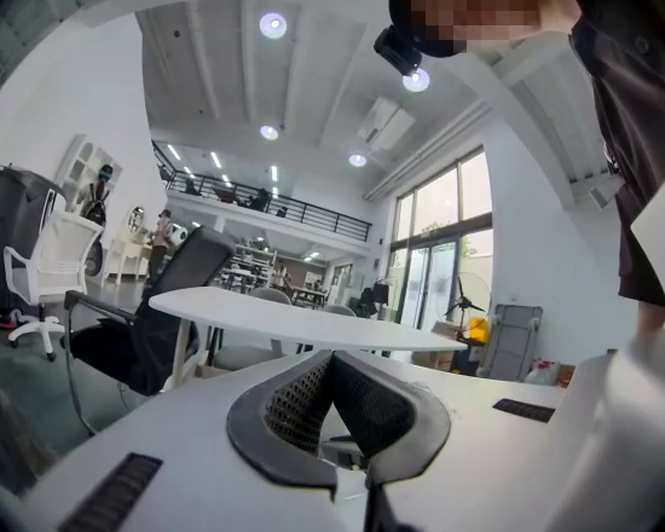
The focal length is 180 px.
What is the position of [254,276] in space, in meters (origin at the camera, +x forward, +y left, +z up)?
(4.802, 2.157, -0.294)

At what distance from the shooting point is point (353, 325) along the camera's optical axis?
795 millimetres

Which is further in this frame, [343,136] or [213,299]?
[343,136]

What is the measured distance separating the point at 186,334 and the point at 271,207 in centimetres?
620.9

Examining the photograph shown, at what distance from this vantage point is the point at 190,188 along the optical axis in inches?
199.38

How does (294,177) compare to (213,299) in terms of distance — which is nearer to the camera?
(213,299)

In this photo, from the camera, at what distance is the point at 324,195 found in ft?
20.579

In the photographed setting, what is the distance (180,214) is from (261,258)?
3.657 meters

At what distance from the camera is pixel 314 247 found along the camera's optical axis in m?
6.642

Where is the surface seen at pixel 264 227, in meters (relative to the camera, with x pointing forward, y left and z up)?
(5.634, 2.223, 1.240)

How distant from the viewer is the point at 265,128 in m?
4.345

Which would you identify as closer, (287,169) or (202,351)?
(202,351)

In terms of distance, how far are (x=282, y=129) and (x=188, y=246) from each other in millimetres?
6871

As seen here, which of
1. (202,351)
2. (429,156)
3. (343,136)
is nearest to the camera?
(202,351)

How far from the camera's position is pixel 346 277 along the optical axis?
22.712 ft

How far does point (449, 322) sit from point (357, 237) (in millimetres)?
4367

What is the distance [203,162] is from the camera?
18.103ft

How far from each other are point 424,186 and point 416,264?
2307 mm

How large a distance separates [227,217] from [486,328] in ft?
22.616

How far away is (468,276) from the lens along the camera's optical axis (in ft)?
9.734

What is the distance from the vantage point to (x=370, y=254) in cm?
626.5

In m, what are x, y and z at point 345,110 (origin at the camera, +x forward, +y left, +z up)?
(4.217, -0.398, 4.413)

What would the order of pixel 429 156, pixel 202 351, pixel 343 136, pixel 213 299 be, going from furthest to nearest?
pixel 343 136 > pixel 429 156 > pixel 202 351 > pixel 213 299
